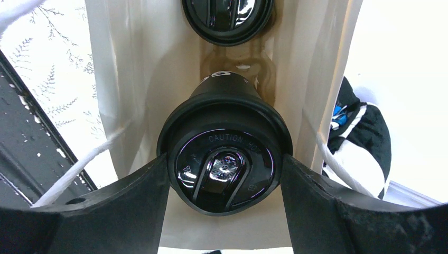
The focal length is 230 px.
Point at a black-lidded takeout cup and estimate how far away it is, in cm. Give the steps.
Position in the image: (226, 143)
Endpoints: (176, 191), (270, 105)
Size in pixels = √((270 - 176)² + (191 - 105)²) = 127 px
Real size ≈ 7.4 cm
Distance = focal length · real size / size in pixels = 230 · 7.4 / 127 = 13.4 cm
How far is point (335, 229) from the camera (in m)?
0.070
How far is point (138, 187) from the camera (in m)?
0.093
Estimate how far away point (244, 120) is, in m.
0.123
